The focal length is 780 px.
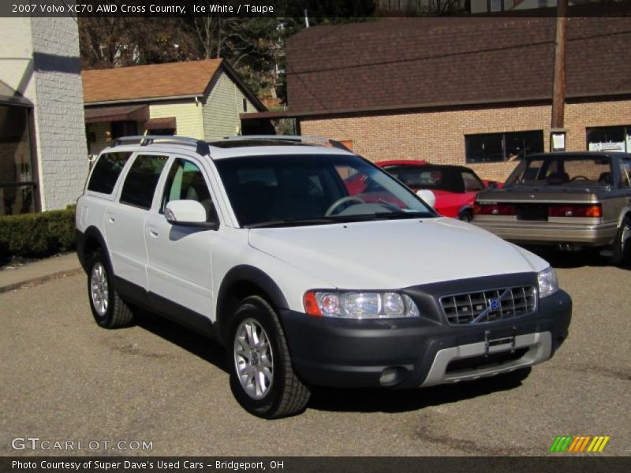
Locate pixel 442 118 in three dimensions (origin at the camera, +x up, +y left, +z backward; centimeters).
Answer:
(441, -473, -2911)

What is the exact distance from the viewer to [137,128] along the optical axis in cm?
3042

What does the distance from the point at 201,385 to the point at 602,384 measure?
296 cm

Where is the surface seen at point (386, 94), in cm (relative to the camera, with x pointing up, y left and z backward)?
(542, -272, -2969)

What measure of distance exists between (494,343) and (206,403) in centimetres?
208

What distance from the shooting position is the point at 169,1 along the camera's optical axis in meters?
49.8

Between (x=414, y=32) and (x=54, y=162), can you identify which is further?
(x=414, y=32)

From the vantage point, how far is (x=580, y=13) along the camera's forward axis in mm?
30766

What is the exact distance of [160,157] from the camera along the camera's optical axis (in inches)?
269

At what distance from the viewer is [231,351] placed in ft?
17.5

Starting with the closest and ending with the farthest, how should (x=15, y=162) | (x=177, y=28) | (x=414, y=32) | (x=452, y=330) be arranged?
1. (x=452, y=330)
2. (x=15, y=162)
3. (x=414, y=32)
4. (x=177, y=28)

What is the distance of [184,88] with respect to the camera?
102 ft

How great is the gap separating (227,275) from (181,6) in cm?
4668

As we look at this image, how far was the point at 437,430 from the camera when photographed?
4.84 m

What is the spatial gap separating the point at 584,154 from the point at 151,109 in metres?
22.5

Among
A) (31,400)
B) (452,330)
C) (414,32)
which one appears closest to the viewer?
(452,330)

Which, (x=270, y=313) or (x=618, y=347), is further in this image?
(x=618, y=347)

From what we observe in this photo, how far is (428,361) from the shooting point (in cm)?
454

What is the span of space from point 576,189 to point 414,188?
13.0 feet

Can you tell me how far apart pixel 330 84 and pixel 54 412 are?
26.0 meters

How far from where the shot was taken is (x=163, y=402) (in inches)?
219

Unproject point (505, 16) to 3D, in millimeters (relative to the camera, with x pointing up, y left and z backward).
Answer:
(9293, -8030, -32844)

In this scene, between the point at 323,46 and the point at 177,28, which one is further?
the point at 177,28
